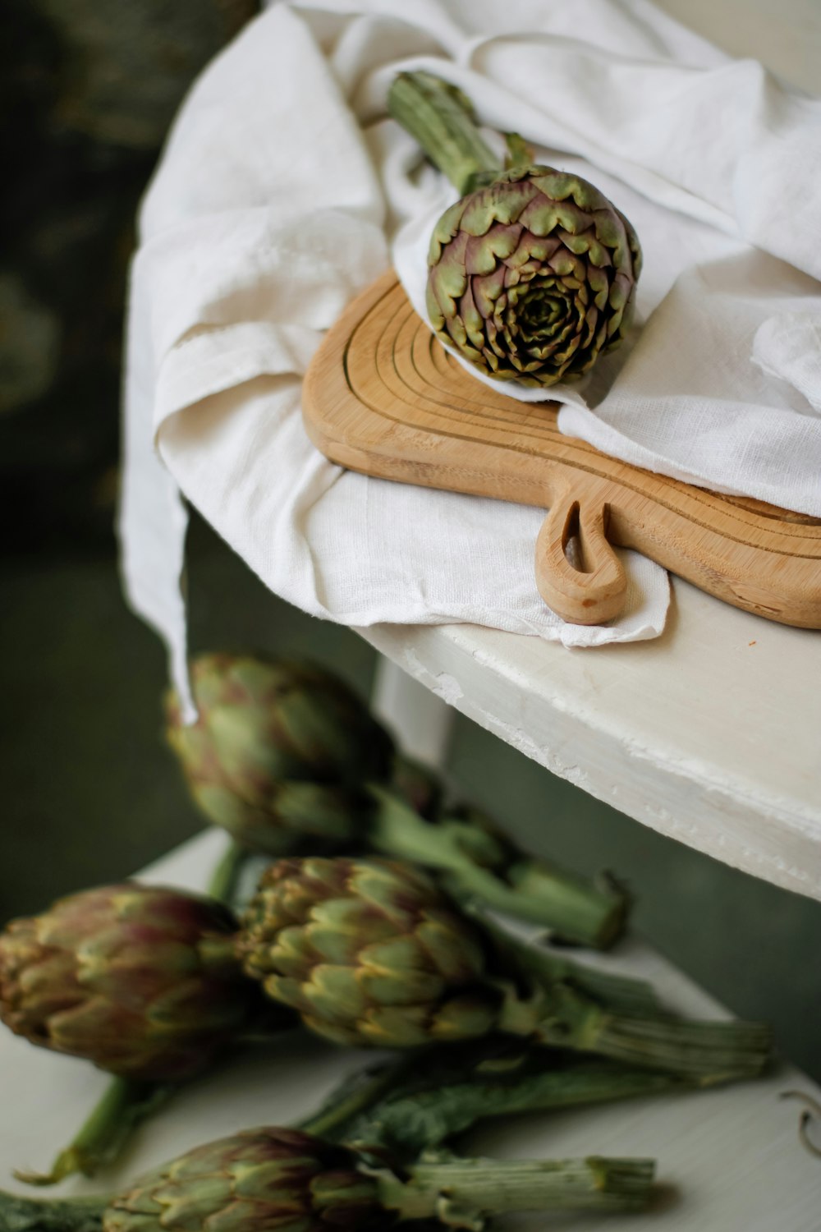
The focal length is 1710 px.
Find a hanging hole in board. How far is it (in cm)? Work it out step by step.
Position in the image: (574, 540)
Opposite edges: (574, 500), (576, 572)
Apparent span = √((576 − 574)² + (572 − 500)²) = 72 px
Actual span ≈ 2.5 cm
Distance from the camera = focal length × actual span ÷ apparent span = 1710 × 2.5 ÷ 72 = 59.4 cm
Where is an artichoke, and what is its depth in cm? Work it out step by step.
Position in the image: (441, 973)
Opposite edges: (245, 918), (759, 1069)
Apparent span = √((759 − 245)² + (1069 − 918)²) = 536 px
Actual span ≈ 22.3 cm
Distance from the camera = focal length × actual span ÷ apparent span = 1710 × 22.3 ÷ 536 = 71.1 cm
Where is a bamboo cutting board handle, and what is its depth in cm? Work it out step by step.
Position in the image: (589, 562)
Opposite edges: (580, 477), (587, 623)
Apparent span = √((587 − 580)² + (623 − 477)²) = 146 px
Actual span ≈ 5.1 cm
Distance from the camera = focal length × actual span ÷ apparent span = 1710 × 5.1 ÷ 146 = 59.7 cm
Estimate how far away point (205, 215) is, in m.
0.72
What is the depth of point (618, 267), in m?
0.61
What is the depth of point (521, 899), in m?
0.81
